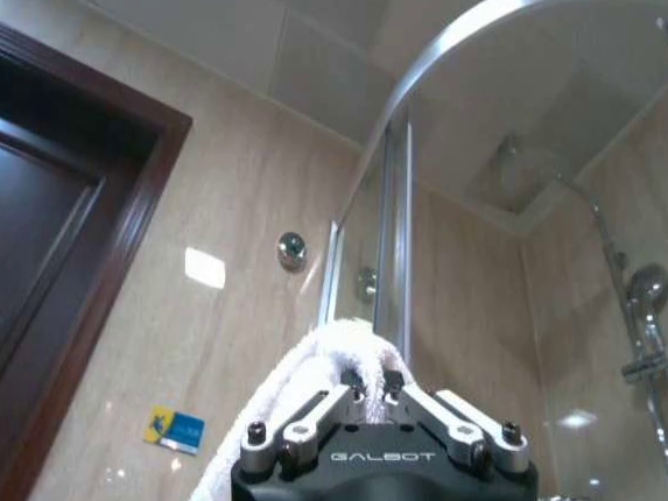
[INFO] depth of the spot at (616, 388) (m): 1.11
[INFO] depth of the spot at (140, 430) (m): 0.87
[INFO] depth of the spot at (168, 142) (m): 1.22
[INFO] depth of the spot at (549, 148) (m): 1.35
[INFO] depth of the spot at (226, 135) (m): 1.33
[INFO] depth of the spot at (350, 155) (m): 1.52
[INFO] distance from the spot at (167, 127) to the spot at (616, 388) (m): 1.54
